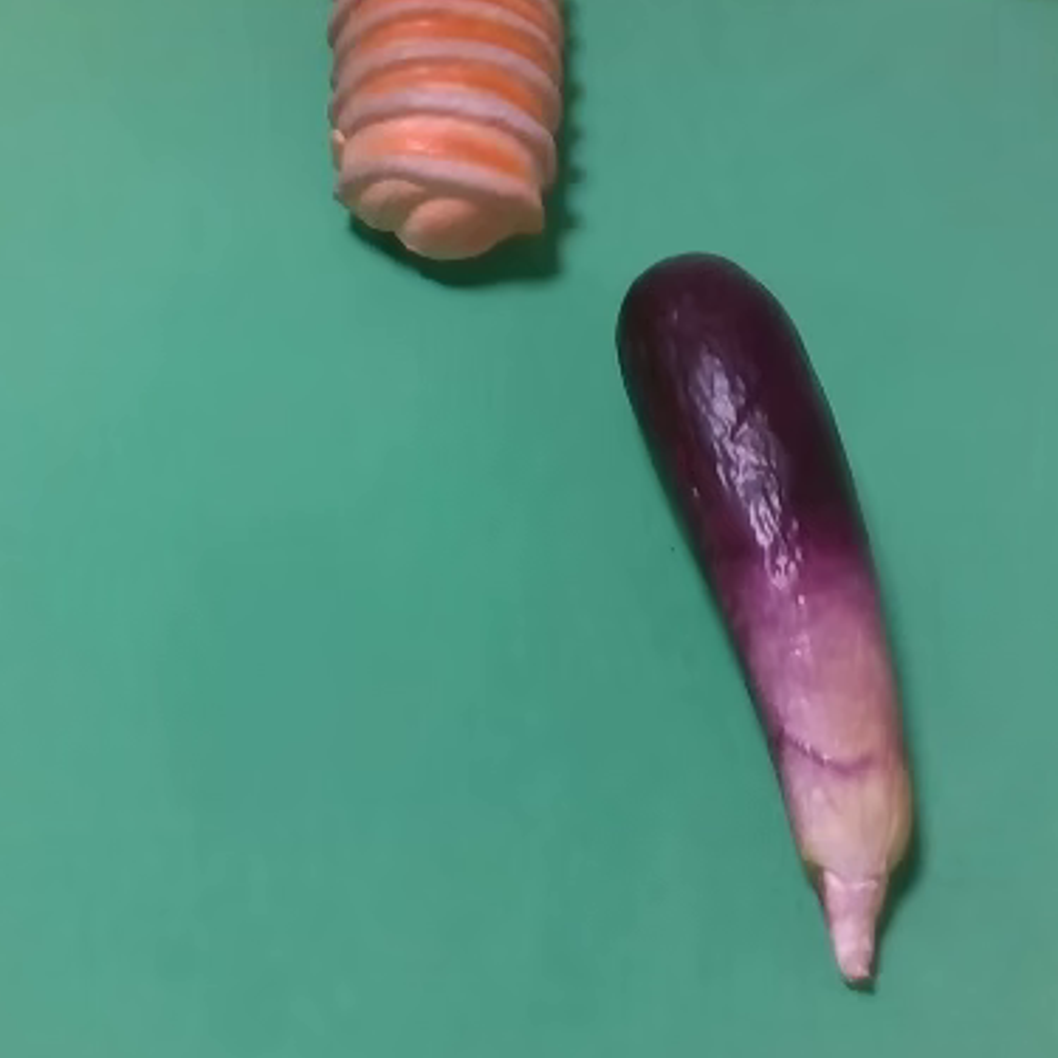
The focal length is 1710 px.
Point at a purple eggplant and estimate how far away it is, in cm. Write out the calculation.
Location: (723, 387)
Endpoints: (675, 256), (898, 863)
Size in pixels = √((898 - 675)² + (863 - 256)²) = 647 px
Actual size ≈ 12.5 cm
Depth = focal length · actual size / size in pixels = 1710 · 12.5 / 647 = 33.0 cm
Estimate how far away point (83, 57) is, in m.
0.445
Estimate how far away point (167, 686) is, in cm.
34.0
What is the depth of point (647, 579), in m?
0.356
